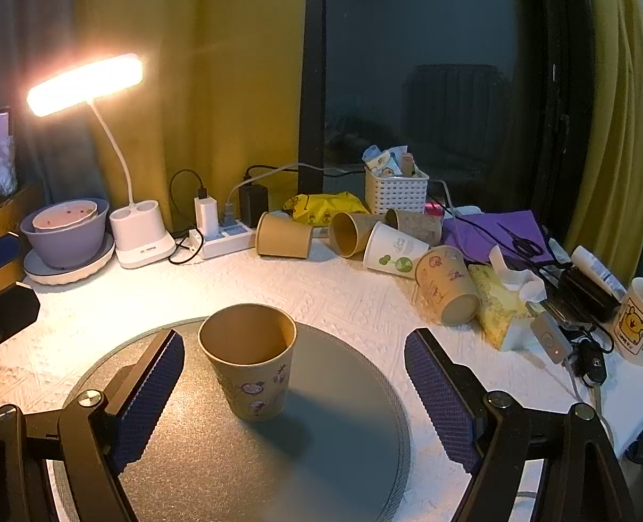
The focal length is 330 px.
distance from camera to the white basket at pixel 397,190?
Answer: 53.5 centimetres
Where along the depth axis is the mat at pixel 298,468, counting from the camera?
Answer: 21.4 centimetres
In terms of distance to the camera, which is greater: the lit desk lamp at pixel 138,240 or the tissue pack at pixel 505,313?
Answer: the lit desk lamp
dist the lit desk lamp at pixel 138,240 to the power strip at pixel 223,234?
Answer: 14.7 centimetres
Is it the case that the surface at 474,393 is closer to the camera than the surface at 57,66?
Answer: yes
